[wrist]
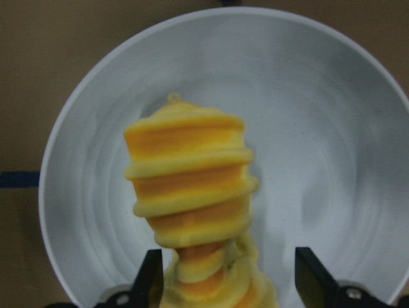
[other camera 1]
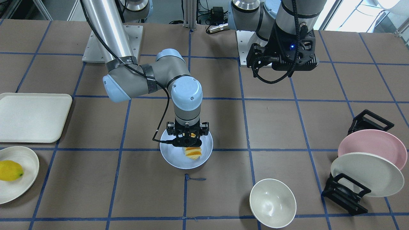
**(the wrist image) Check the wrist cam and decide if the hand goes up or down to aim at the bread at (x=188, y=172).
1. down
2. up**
2.

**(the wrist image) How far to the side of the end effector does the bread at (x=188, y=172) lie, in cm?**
1.9 centimetres left

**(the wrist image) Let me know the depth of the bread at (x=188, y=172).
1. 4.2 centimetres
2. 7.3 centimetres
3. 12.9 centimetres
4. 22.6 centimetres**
3.

